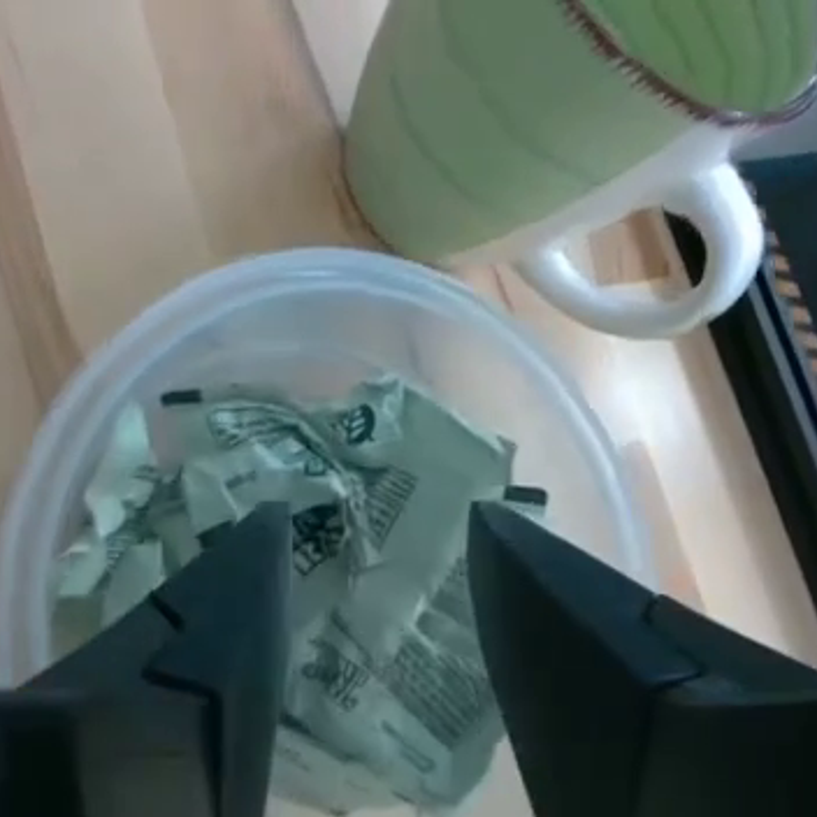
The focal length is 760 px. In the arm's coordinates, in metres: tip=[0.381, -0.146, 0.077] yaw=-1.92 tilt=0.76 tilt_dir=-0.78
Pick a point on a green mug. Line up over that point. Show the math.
Green mug: at (553, 114)
Going straight down, the gripper lands at: (378, 549)
Error right in the picture ≈ 0.038 m
Error up in the picture ≈ 0.087 m
Picture right, in the arm's axes = (cos(yaw), sin(yaw)) = (cos(-1.92), sin(-1.92)) = (-0.342, -0.940)
Picture up, in the arm's axes = (-sin(yaw), cos(yaw)) = (0.940, -0.342)
Move = error right × picture right + error up × picture up = 0.038 × (-0.342, -0.940) + 0.087 × (0.940, -0.342) = (0.069, -0.065) m
Goal = tip + move = (0.381, -0.146) + (0.069, -0.065) = (0.450, -0.211) m
Length of the move = √(0.069² + (-0.065)²) = 0.095 m
Already lined up (within 0.02 m)? 0.095 ≥ 0.02, so no
